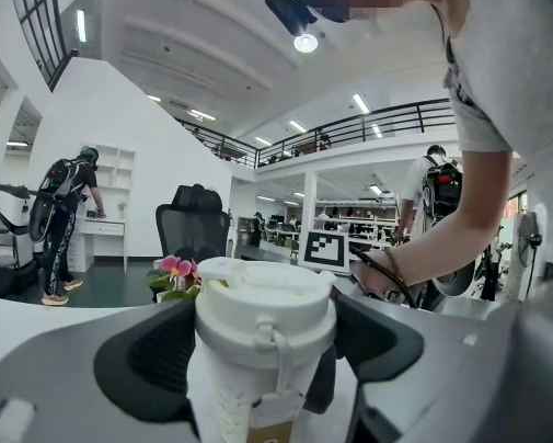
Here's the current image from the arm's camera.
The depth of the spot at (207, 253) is 3ft.
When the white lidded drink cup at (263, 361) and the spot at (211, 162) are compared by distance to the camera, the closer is the white lidded drink cup at (263, 361).
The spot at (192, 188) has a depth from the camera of 3ft.
